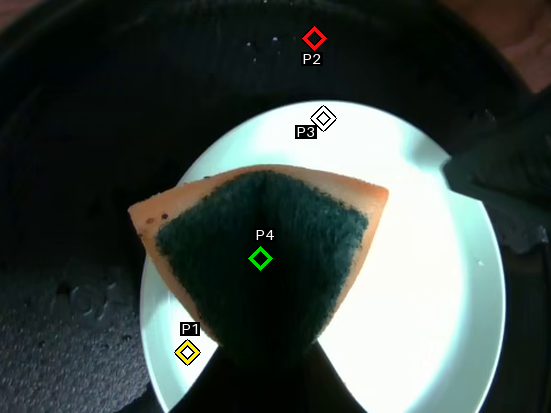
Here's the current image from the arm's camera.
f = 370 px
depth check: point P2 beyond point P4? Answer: Yes.
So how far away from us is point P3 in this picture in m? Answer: ~0.183 metres.
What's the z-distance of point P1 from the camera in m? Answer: ~0.167 metres.
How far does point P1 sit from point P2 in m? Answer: ~0.175 metres.
